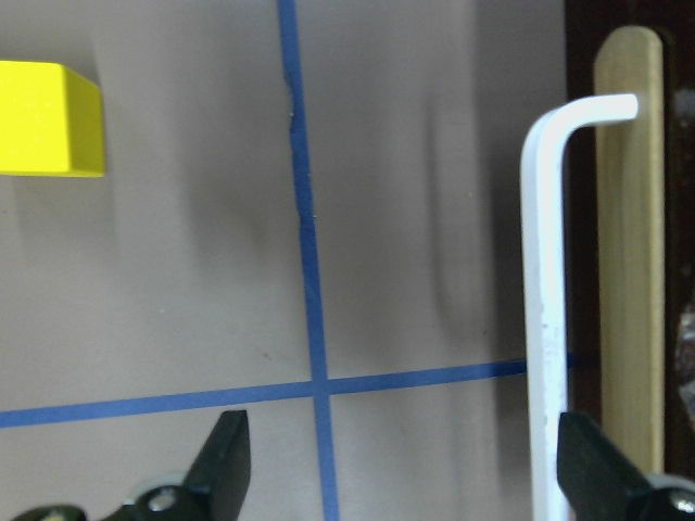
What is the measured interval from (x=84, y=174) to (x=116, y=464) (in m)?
0.17

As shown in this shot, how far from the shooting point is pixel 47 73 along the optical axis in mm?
240

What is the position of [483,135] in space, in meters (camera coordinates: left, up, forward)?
(-0.081, 0.078, 0.308)

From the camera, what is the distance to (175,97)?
0.29m

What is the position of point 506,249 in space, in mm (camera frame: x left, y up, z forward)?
(-98, 8, 318)

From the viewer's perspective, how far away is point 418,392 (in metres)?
0.32

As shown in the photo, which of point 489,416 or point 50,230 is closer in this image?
point 50,230

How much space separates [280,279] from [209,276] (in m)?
0.04

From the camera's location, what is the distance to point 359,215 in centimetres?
30.6

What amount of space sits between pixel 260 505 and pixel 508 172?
261 mm

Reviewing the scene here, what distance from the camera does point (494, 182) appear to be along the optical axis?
12.27 inches

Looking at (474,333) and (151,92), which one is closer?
(151,92)

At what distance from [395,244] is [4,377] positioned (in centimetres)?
24.5

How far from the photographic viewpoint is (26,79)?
0.782 ft

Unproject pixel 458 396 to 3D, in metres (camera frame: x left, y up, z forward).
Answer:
(-0.070, -0.086, 0.324)

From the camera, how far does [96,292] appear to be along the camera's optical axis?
0.30 meters

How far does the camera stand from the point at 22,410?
0.982ft

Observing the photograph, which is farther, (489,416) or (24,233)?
(489,416)

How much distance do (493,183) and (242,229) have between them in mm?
156

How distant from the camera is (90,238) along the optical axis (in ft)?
0.96

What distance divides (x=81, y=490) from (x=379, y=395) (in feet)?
0.63
